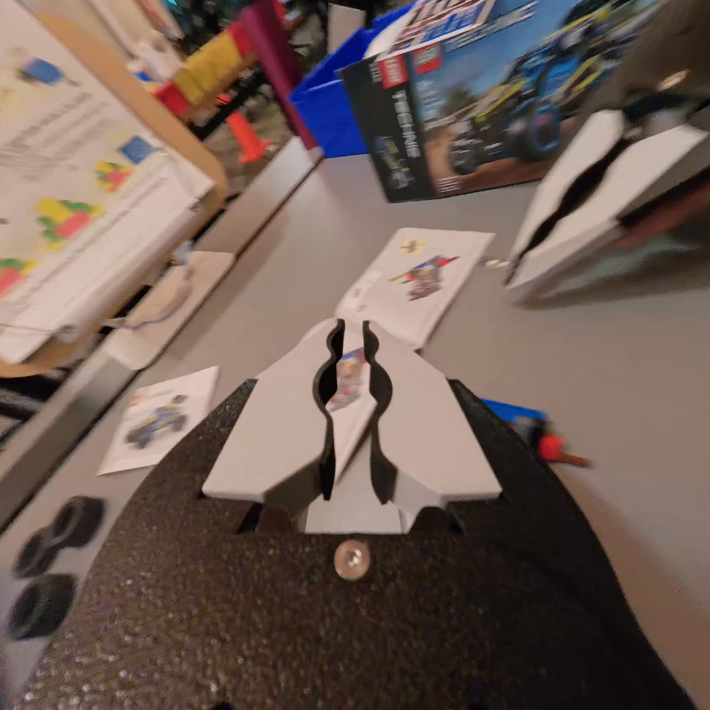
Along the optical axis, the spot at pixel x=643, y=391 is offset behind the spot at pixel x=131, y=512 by 113 millimetres.
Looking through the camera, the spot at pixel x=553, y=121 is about 248 millimetres away.
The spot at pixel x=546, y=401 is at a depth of 191 millimetres.
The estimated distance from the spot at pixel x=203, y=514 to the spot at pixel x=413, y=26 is 355 millimetres.
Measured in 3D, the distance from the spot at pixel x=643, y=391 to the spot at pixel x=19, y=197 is 551 millimetres.
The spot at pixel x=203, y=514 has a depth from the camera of 60 millimetres.
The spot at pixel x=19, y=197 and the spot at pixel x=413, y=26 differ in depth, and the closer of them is the spot at pixel x=413, y=26.
